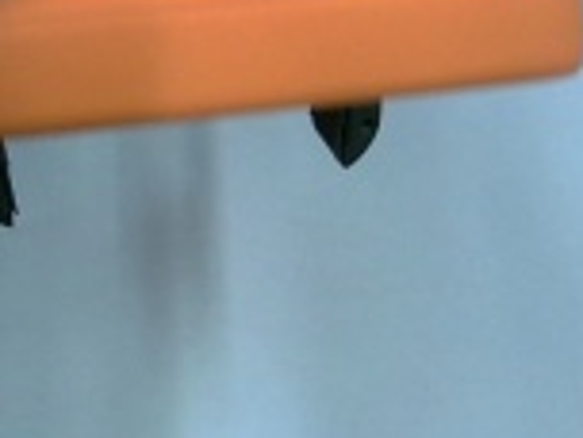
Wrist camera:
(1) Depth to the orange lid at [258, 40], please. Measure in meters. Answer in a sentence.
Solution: The distance between the lens and the orange lid at [258, 40] is 0.09 m.
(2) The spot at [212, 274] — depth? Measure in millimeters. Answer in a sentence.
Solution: From the lens, the spot at [212, 274] is about 264 mm away.
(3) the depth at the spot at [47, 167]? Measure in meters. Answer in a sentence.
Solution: The distance from the camera to the spot at [47, 167] is 0.26 m.
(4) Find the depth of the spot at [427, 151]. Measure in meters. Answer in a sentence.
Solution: Measured from the camera, the spot at [427, 151] is 0.30 m away.
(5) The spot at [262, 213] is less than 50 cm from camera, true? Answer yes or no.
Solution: yes
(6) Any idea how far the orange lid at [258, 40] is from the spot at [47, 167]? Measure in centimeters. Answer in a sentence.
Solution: The segment joining the orange lid at [258, 40] and the spot at [47, 167] has a length of 19 cm.
